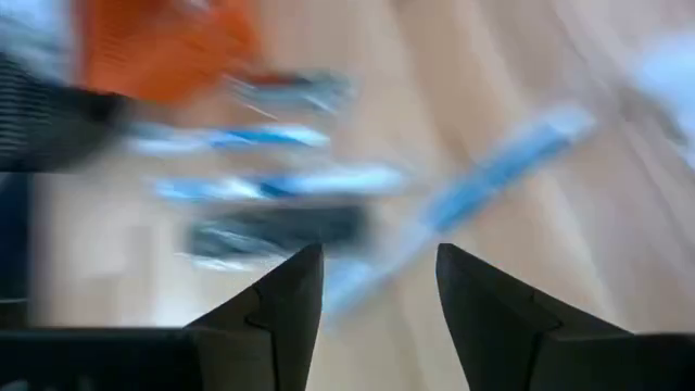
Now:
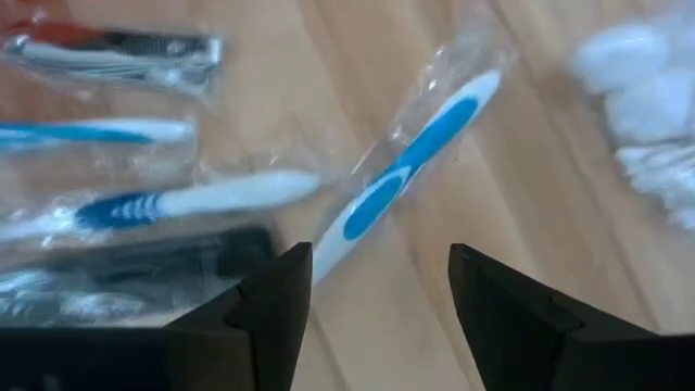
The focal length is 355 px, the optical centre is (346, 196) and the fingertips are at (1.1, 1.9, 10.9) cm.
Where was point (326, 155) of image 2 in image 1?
[418, 163]
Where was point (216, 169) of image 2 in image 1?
[342, 166]
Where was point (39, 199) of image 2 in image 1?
[239, 176]
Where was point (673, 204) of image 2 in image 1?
out of view
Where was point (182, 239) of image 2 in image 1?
[311, 209]
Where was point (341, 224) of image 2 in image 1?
[424, 213]
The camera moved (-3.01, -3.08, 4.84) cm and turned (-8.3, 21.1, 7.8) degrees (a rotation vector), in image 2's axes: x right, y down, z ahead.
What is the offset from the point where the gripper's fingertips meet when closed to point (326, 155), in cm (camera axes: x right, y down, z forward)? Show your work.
In image 1: (418, 163)
Lens distortion: small
Without the rotation = (418, 163) rotated by (8.3, -21.1, -7.8) degrees = (277, 109)
Disparity in x = 277 − 326 = -49 px
Pixels from centre = 277 − 346 = -69 px
Depth = (focal length × move right − pixels from centre × move ahead) / disparity = (355 × (-3.01) − (-69) × 4.84) / (-49) = (-1068.55 − (-333.96)) / (-49) = -734.59 / (-49) = 15.0 cm
Right of the camera = (x − centre x) × depth / focal length = (326 − 346) × 15.0 / 355 = -0.8 cm
Down from the camera = (y − centre y) × depth / focal length = (155 − 196) × 15.0 / 355 = -1.7 cm
From the fingertips = (right, down, depth) − fingertips = (-0.8, -1.7, 15.0) − (1.1, 1.9, 10.9) = (-1.9, -3.6, 4.1) cm
Would the fingertips close on that exact spot? no
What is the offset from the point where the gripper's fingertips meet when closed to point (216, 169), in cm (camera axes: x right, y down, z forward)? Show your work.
In image 1: (342, 166)
Lens distortion: small
Without the rotation = (342, 166) rotated by (8.3, -21.1, -7.8) degrees = (194, 119)
Disparity in y = 119 − 169 = -50 px
Pixels from centre = 119 − 196 = -77 px
Depth = (focal length × move down − pixels from centre × move ahead) / disparity = (355 × (-3.08) − (-77) × 4.84) / (-50) = (-1093.4 − (-372.68)) / (-50) = -720.72 / (-50) = 14.4 cm
Right of the camera = (x − centre x) × depth / focal length = (216 − 346) × 14.4 / 355 = -5.3 cm
Down from the camera = (y − centre y) × depth / focal length = (169 − 196) × 14.4 / 355 = -1.1 cm
From the fingertips = (right, down, depth) − fingertips = (-5.3, -1.1, 14.4) − (1.1, 1.9, 10.9) = (-6.4, -3.0, 3.5) cm
Would the fingertips close on that exact spot? no
